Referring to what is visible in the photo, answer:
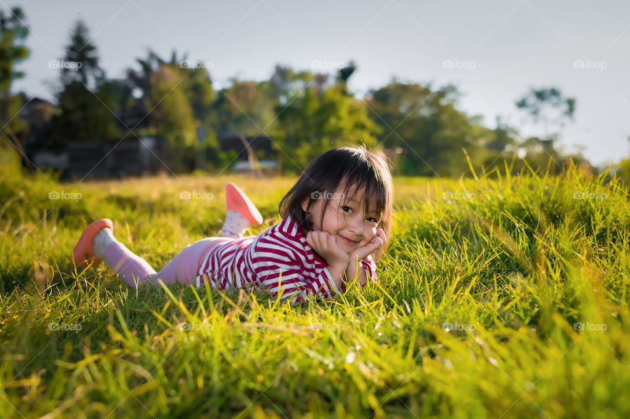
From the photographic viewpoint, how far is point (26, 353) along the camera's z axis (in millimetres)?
1503

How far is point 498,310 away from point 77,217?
5.56 m

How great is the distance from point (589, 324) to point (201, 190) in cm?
748

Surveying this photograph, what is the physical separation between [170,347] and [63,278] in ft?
6.67

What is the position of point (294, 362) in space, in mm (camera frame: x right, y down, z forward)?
(-71, 539, 1389)

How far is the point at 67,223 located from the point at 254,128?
35.0m

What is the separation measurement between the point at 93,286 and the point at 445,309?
1.94 m

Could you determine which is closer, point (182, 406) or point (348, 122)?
point (182, 406)

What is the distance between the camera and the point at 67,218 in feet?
17.8

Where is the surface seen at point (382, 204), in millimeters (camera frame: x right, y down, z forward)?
(418, -33, 2449)

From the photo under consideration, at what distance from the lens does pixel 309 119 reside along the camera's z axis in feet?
89.8

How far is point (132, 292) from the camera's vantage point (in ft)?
7.51

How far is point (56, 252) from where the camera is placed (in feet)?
11.2

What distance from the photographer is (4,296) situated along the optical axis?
2.37 metres

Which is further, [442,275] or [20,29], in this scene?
[20,29]

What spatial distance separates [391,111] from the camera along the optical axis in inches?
1283

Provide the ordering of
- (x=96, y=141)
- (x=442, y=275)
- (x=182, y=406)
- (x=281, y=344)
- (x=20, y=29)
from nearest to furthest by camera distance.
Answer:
(x=182, y=406) → (x=281, y=344) → (x=442, y=275) → (x=20, y=29) → (x=96, y=141)

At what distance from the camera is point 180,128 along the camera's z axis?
32062 millimetres

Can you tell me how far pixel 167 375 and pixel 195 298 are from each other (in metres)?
0.78

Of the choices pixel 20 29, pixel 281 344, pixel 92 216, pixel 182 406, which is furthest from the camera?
pixel 20 29

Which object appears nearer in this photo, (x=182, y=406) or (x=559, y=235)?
(x=182, y=406)

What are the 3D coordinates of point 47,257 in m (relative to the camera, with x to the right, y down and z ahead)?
(-2.24, 0.40, 3.30)

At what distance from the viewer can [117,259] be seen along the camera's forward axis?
309cm
